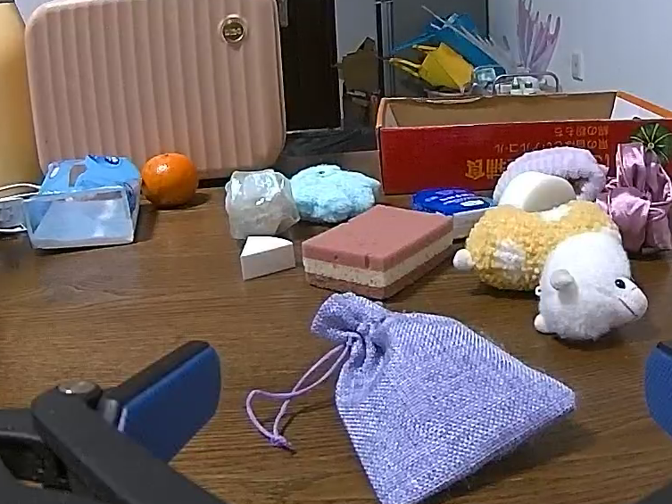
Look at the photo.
<question>Would carrying the pink case at [137, 72] to the lilac drawstring pouch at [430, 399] move it farther from the camera or closer to the camera? Return JSON.</question>
<answer>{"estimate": "closer"}</answer>
<question>If someone slid the pink layered sponge over to the lilac drawstring pouch, would it travel up or down in the frame? Return JSON.</question>
<answer>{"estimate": "down"}</answer>
<question>With the gripper fingers opening to 2 inches, is the pink layered sponge too wide to fit between them? Return JSON.</question>
<answer>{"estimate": true}</answer>
